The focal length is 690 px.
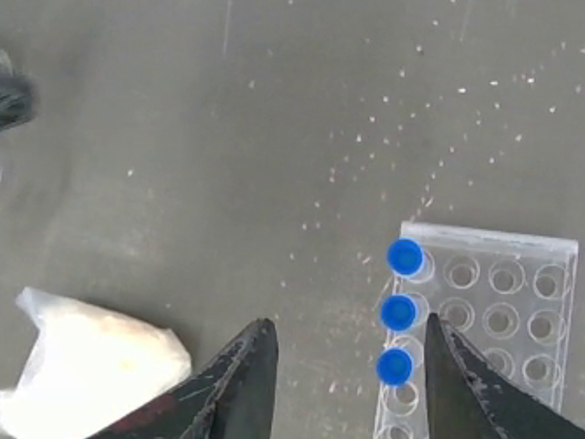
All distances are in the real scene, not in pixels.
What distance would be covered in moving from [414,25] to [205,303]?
0.572ft

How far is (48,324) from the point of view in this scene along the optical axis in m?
0.33

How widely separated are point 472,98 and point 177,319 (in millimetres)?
183

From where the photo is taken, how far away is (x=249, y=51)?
36.4cm

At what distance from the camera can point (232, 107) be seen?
36.2 centimetres

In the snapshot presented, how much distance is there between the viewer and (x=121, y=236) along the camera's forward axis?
1.202 ft

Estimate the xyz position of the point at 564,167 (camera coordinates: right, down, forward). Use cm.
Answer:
(12.9, -2.5, 31.3)

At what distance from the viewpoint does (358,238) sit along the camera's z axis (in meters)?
0.33

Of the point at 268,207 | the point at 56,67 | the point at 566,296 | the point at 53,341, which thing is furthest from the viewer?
the point at 56,67

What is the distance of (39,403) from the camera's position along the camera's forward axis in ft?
1.05

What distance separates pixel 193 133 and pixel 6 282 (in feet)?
0.42

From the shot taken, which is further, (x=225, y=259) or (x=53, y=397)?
(x=225, y=259)

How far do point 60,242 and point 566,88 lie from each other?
0.27 meters

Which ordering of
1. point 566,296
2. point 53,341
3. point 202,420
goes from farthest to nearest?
point 53,341
point 566,296
point 202,420

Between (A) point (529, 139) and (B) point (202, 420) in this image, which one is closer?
(B) point (202, 420)

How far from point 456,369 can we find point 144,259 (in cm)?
27.2

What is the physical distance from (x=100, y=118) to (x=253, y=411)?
0.29 m

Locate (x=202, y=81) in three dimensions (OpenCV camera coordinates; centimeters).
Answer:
(-4.6, -7.2, 36.8)

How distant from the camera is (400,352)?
23.6cm

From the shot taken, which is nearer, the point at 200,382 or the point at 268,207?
the point at 200,382

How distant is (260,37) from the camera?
364 mm

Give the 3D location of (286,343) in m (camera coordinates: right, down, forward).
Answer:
(-0.002, 0.061, 0.335)

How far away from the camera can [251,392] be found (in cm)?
11.1
